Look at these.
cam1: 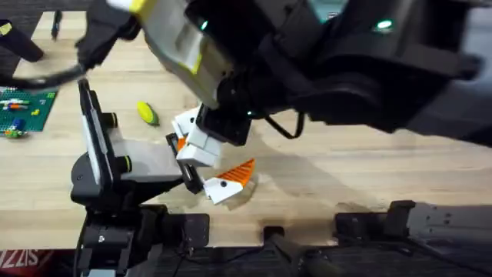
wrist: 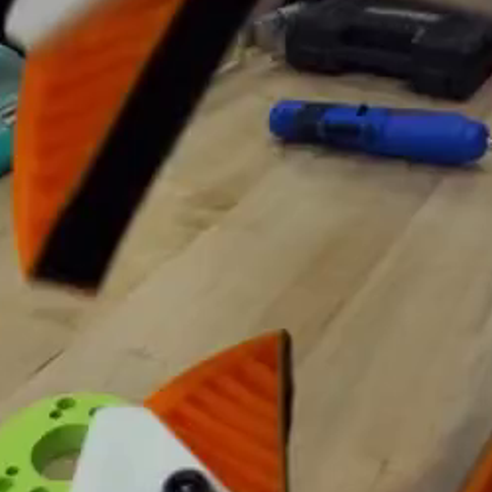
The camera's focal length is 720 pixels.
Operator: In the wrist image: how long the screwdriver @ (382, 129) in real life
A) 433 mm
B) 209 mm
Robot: B
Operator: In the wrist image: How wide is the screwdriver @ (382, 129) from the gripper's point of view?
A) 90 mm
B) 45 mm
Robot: B
